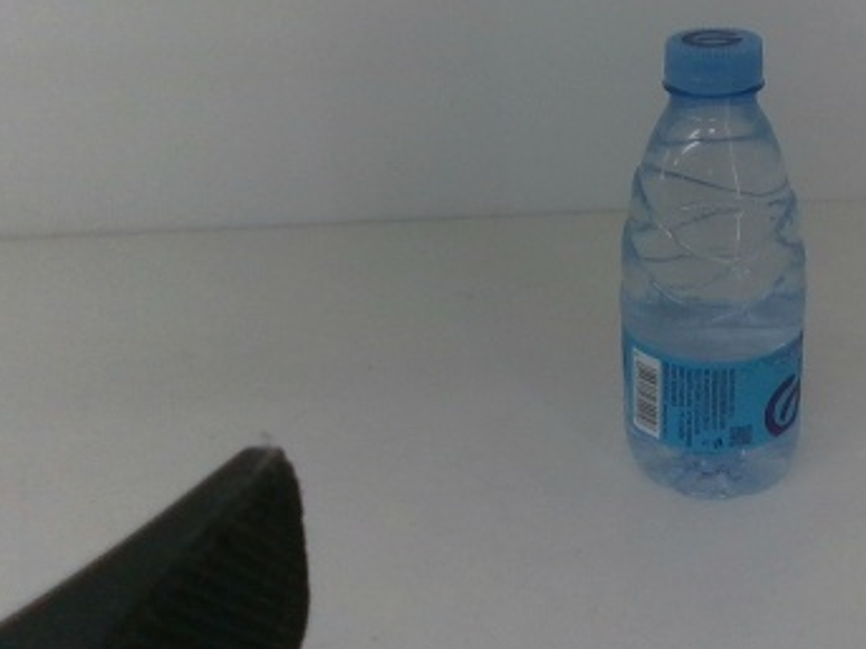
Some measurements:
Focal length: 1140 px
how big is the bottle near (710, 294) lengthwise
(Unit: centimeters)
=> Roughly 17.0 cm at its longest.
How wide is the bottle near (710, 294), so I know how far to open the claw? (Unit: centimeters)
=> Probably around 6.3 cm.
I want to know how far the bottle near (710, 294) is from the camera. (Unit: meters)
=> Maybe 0.390 m.
